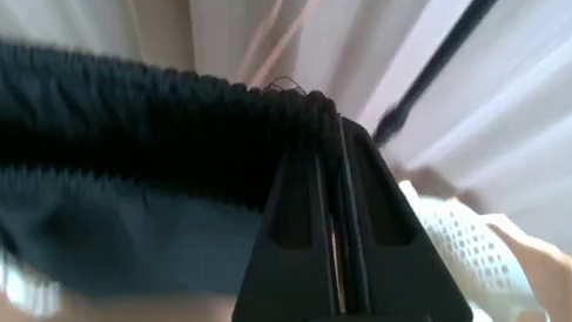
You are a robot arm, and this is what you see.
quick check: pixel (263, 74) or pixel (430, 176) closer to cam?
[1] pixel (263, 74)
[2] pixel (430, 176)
[1]
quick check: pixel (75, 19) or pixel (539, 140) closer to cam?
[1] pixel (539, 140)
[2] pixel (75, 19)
[1]
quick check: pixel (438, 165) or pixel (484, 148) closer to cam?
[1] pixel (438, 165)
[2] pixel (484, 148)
[2]
